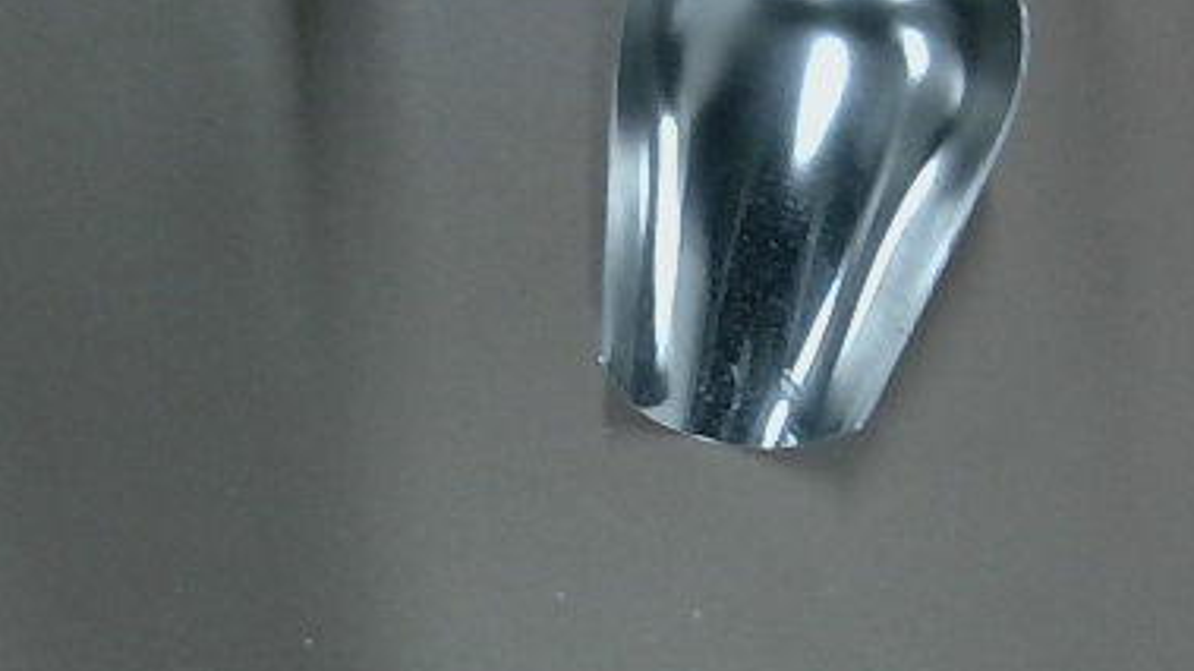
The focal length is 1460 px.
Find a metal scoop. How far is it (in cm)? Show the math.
Location: (830, 29)
Endpoints: (634, 0), (1016, 96)
Span in the image = √((1016 - 634)² + (96 - 0)²) = 394 px
Real span ≈ 9.7 cm
Depth = focal length × real span / span in the image = 1460 × 9.7 / 394 = 35.9 cm
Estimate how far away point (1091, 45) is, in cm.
39.4
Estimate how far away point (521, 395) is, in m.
0.386
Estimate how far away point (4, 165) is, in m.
0.379
